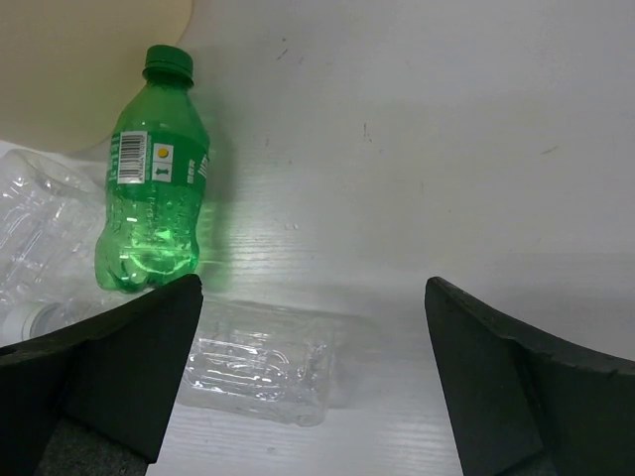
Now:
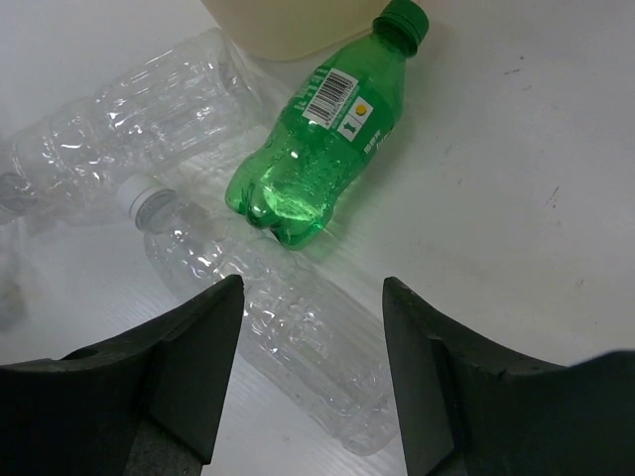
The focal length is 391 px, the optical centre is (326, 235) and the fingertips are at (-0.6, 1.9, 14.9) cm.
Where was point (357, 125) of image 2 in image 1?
[167, 166]
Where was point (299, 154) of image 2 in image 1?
[133, 215]
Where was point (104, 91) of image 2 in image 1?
out of view
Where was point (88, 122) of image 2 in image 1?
out of view
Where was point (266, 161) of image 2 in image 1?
[110, 235]
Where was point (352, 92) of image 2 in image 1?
[147, 143]
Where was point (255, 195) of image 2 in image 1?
[118, 268]
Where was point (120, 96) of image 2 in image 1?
out of view
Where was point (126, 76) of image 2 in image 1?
out of view
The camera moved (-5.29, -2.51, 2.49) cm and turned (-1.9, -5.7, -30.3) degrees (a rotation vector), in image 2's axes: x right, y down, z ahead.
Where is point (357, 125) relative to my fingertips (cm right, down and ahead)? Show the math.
Match in image 1: (167, 166)
Lens distortion: small
Corrected for the turn = (167, 166) rotated by (1.9, 5.7, 30.3) degrees = (266, 96)
Disparity in x = 266 - 357 = -91 px
Pixels from centre = 266 - 326 = -60 px
Depth = (focal length * move right - pixels from centre * move ahead) / disparity = (391 * (-5.29) - (-60) * 2.49) / (-91) = (-2068.39 - (-149.4)) / (-91) = -1918.99 / (-91) = 21.1 cm
Right of the camera = (x - centre x) * depth / focal length = (357 - 326) * 21.1 / 391 = 1.7 cm
Down from the camera = (y - centre y) * depth / focal length = (125 - 235) * 21.1 / 391 = -5.9 cm
From the fingertips = (right, down, depth) - fingertips = (1.7, -5.9, 21.1) - (-0.6, 1.9, 14.9) = (2.3, -7.8, 6.2) cm
Between the fingers? no
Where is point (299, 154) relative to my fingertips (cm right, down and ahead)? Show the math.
Match in image 1: (133, 215)
Lens distortion: small
Corrected for the turn = (133, 215) rotated by (1.9, 5.7, 30.3) degrees = (215, 122)
Disparity in x = 215 - 299 = -84 px
Pixels from centre = 215 - 326 = -111 px
Depth = (focal length * move right - pixels from centre * move ahead) / disparity = (391 * (-5.29) - (-111) * 2.49) / (-84) = (-2068.39 - (-276.39)) / (-84) = -1792 / (-84) = 21.3 cm
Right of the camera = (x - centre x) * depth / focal length = (299 - 326) * 21.3 / 391 = -1.5 cm
Down from the camera = (y - centre y) * depth / focal length = (154 - 235) * 21.3 / 391 = -4.4 cm
From the fingertips = (right, down, depth) - fingertips = (-1.5, -4.4, 21.3) - (-0.6, 1.9, 14.9) = (-0.9, -6.3, 6.4) cm
Between the fingers? no
